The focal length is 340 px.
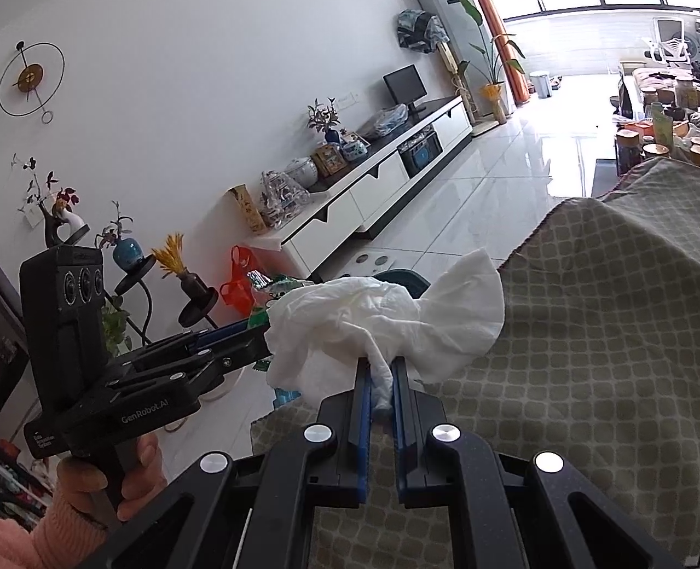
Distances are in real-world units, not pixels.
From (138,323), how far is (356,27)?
2.466 meters

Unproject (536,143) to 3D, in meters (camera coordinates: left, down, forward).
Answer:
(-1.362, -1.051, 2.054)

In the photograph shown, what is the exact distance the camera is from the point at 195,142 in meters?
1.511

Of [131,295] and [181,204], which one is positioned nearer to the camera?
[131,295]

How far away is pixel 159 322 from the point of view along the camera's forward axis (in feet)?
4.899

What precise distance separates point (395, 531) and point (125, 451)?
158mm

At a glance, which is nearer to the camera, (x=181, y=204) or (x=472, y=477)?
(x=472, y=477)

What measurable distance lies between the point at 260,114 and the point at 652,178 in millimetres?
1914

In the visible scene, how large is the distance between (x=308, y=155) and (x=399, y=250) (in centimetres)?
83.3

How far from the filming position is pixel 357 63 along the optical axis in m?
2.088

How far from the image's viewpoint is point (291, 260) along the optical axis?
162.0cm

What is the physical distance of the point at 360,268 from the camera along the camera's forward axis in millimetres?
1746

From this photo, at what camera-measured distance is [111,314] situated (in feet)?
3.763

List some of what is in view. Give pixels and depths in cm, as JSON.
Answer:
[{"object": "crumpled white tissue", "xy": [383, 321], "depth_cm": 12.1}, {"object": "checked tablecloth", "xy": [657, 343], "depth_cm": 12.3}]

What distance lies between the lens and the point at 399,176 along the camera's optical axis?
199.5 centimetres

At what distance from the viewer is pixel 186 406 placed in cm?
13.4

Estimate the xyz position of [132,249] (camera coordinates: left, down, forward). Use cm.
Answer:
(91.7, -14.2, 119.2)

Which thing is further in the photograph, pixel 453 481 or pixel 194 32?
pixel 194 32
